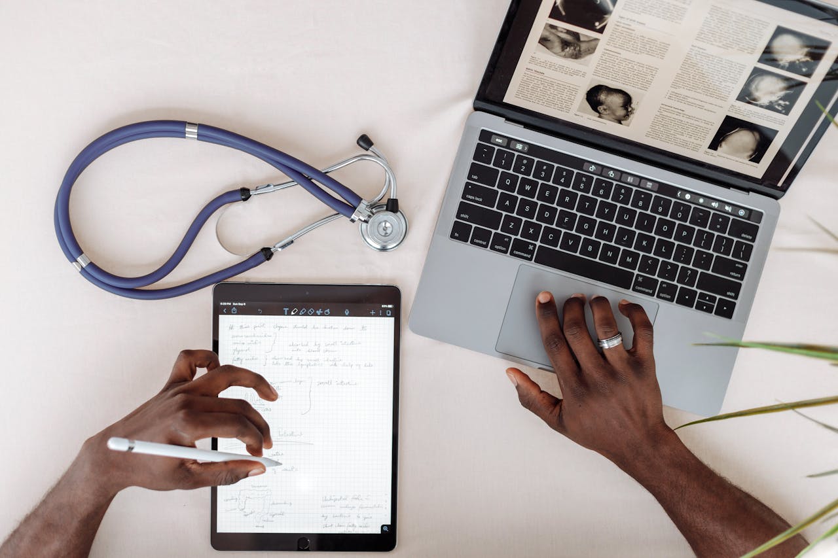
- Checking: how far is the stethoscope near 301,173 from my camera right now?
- It's roughly 72.8 cm from the lens.
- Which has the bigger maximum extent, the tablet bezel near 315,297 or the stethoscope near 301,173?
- Looks like the stethoscope.
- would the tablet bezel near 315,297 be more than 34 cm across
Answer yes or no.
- no
